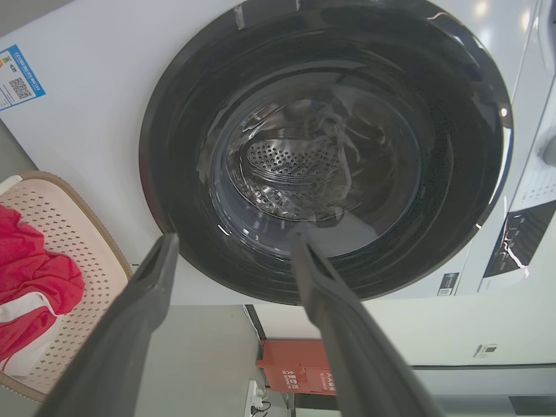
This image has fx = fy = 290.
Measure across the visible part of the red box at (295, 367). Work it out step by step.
Real size ≈ 39.3 cm
Opposite edges: (295, 393), (296, 339)
Apparent size = √((296 − 295)² + (393 − 339)²) = 54 px
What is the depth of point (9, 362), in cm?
42.5
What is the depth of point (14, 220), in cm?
46.5
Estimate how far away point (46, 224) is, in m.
0.489
